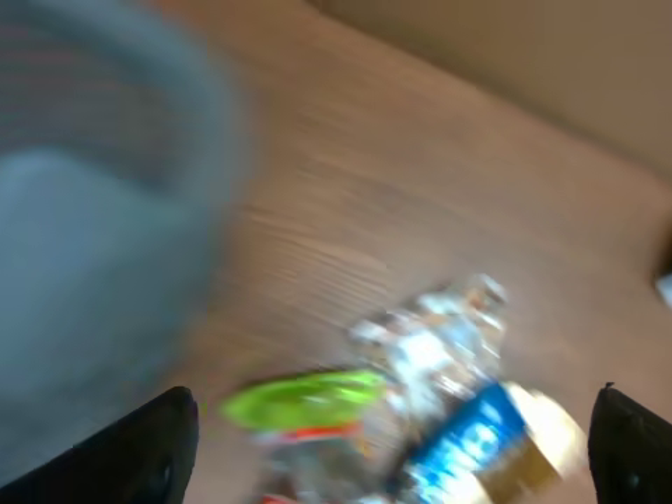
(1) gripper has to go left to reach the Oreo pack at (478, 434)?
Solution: Nope
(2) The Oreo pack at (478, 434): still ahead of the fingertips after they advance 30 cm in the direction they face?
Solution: Nope
